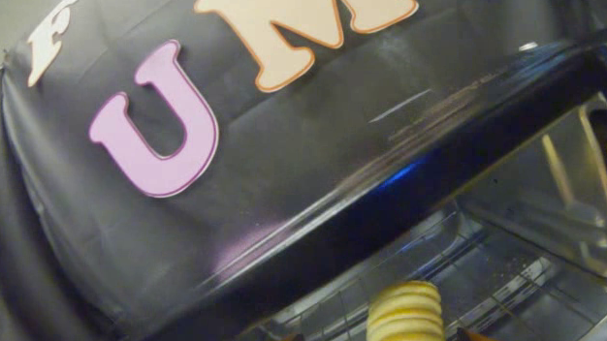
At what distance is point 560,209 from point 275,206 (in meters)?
0.51

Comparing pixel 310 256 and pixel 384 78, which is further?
pixel 384 78

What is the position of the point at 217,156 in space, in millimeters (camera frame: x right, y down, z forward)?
(-163, -34, 586)

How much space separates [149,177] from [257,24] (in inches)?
15.51

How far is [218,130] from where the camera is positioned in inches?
22.67

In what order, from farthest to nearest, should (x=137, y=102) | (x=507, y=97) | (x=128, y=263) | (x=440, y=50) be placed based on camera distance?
(x=128, y=263), (x=137, y=102), (x=440, y=50), (x=507, y=97)

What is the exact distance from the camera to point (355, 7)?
1.673 ft

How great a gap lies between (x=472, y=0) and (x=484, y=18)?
0.05 metres

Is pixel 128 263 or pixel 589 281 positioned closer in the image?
pixel 589 281

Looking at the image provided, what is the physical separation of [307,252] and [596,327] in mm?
175

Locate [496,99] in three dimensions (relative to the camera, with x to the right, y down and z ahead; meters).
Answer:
(0.051, -0.025, 0.074)

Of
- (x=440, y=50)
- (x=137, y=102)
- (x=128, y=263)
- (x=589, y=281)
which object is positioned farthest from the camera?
(x=128, y=263)

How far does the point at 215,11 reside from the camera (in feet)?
1.76

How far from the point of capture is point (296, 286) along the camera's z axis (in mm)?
74

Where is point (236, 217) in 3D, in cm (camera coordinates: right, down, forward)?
(-13.4, 9.9, 60.4)

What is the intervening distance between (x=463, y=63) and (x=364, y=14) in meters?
0.21

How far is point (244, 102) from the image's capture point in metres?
0.56

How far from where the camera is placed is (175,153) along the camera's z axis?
595 mm

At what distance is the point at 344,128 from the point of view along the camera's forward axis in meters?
0.55

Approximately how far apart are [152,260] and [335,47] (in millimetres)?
623

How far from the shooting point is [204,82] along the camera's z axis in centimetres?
56.3

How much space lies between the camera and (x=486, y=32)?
49.2cm

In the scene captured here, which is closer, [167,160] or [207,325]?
[207,325]
